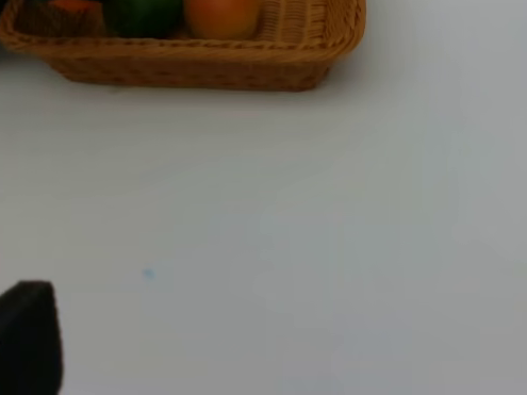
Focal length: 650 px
Is the light tan basket @ x=202, y=70 right of the gripper or left of it?
(a) left
(b) right
(a)
From the tips of the fingers, how far forward along the approach axis is the light tan basket @ x=202, y=70?
(a) 1257 mm
(b) 714 mm
(c) 406 mm
(d) 231 mm
(c)
